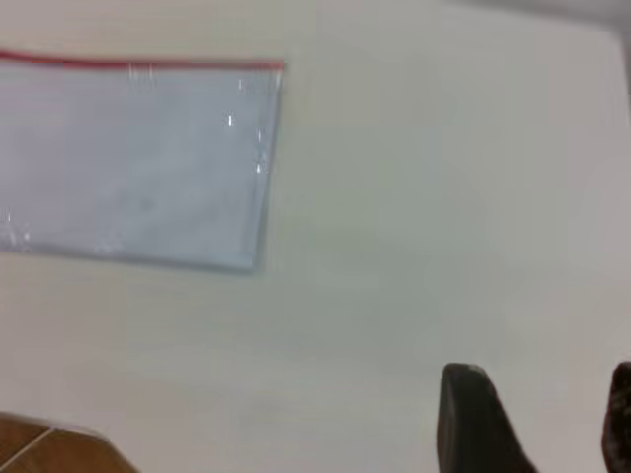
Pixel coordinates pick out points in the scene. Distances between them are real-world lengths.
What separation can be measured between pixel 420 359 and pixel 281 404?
0.392 ft

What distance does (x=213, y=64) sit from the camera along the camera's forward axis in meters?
0.644

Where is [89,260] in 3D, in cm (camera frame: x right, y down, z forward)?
(-19.2, 1.7, 52.4)

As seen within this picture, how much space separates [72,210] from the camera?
1.797 ft

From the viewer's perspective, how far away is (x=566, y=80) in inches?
26.02

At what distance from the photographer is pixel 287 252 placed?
53.7 cm

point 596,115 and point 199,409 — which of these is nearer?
point 199,409

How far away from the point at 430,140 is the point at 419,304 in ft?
0.603

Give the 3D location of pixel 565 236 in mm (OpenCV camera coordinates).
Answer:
(236, -4, 560)

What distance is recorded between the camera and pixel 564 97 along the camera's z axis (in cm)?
64.8

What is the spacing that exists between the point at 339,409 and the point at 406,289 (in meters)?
0.122

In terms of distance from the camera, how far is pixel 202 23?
0.676 m

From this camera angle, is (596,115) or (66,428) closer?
(66,428)

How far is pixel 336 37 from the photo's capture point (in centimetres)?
67.5

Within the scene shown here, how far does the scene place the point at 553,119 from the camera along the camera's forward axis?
0.631m

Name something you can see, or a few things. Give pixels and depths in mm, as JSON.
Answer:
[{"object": "bag", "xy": [139, 163], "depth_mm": 576}]

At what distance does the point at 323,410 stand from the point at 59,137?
0.364 meters
